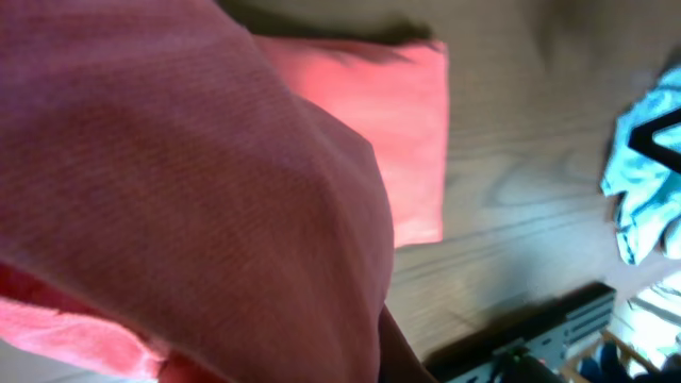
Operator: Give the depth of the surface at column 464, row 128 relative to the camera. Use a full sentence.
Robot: From the lens, the surface at column 464, row 128 is about 29.1 centimetres away.
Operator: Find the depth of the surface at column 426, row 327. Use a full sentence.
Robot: In camera coordinates, the surface at column 426, row 327 has a depth of 34.5 centimetres.
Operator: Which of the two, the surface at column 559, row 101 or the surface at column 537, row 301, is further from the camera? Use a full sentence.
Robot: Between the surface at column 559, row 101 and the surface at column 537, row 301, the one lying at greater depth is the surface at column 537, row 301.
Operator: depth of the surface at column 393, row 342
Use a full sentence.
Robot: The camera sees the surface at column 393, row 342 at a depth of 6.6 centimetres.
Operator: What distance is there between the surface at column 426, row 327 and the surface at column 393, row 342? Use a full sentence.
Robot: As the crow flies, the surface at column 426, row 327 to the surface at column 393, row 342 is 30.7 centimetres.
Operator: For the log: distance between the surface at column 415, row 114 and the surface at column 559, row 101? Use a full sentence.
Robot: The direct distance between the surface at column 415, row 114 and the surface at column 559, row 101 works out to 19.7 centimetres.
